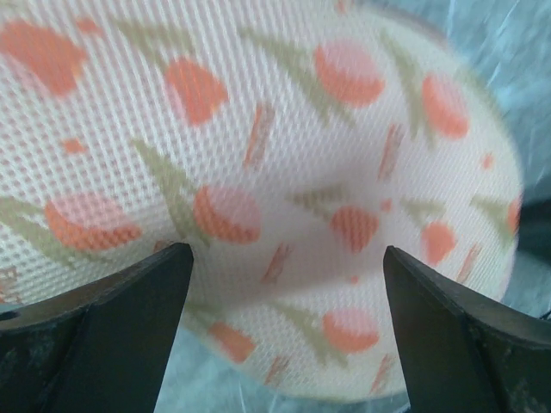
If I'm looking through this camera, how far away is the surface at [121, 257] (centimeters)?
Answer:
I'd estimate 14.0 centimeters.
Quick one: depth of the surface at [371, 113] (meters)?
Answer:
0.145 meters or so.
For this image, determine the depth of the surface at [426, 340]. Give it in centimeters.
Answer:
The depth is 9.7 centimeters.
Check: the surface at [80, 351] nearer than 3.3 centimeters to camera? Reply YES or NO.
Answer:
NO.
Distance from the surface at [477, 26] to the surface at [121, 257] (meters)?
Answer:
It comes to 0.218 meters.
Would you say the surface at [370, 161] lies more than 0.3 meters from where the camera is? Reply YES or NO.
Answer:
NO.
